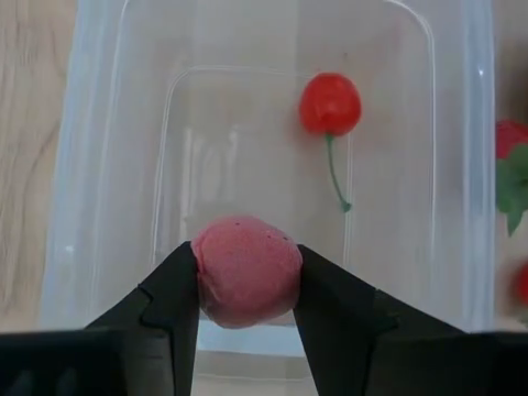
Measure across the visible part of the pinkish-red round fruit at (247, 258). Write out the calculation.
Physical size ≈ 2.9 cm
Edges: (240, 215), (258, 324)
Apparent size = √((258 - 240)² + (324 - 215)²) = 110 px
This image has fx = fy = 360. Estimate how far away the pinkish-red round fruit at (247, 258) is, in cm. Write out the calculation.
Depth = focal length · physical size / apparent size = 360 · 2.9 / 110 = 9.5 cm
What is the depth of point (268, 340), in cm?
14.6
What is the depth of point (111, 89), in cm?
15.3
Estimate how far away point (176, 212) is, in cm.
14.9
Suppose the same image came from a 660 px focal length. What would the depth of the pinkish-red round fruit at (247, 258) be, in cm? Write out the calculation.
Depth = focal length · physical size / apparent size = 660 · 2.9 / 110 = 17.4 cm
